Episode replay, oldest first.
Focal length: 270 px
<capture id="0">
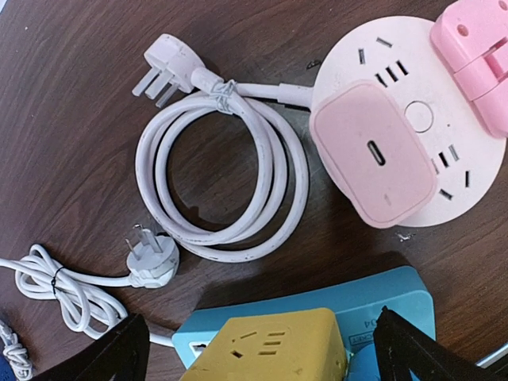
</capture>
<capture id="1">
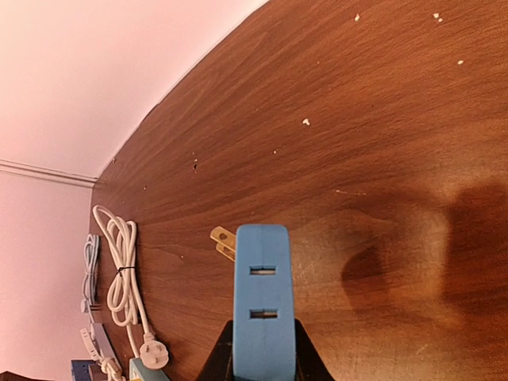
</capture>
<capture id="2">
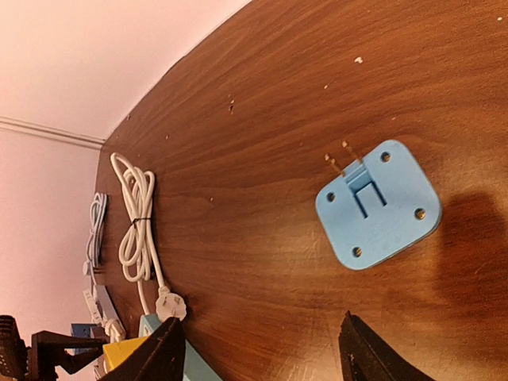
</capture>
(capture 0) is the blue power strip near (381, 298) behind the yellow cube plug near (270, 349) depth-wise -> Yes.
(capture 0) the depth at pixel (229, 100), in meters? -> Approximately 0.133 m.
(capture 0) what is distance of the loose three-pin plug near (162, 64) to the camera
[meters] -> The camera is 0.127 m from the loose three-pin plug near (162, 64).
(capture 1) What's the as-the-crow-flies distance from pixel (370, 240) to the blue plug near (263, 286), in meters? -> It's about 0.086 m.
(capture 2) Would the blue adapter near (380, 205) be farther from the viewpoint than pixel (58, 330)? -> No.
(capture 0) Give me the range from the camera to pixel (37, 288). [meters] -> I'd say 0.209 m.
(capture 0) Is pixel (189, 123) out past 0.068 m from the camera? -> Yes.
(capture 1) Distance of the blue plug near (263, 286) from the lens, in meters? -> Looks like 0.070 m.
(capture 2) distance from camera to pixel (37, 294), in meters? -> It's 0.552 m away.
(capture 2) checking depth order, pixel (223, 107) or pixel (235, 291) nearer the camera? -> Pixel (235, 291) is nearer.
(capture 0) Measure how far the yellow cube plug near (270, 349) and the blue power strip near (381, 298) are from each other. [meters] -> My estimate is 0.060 m.
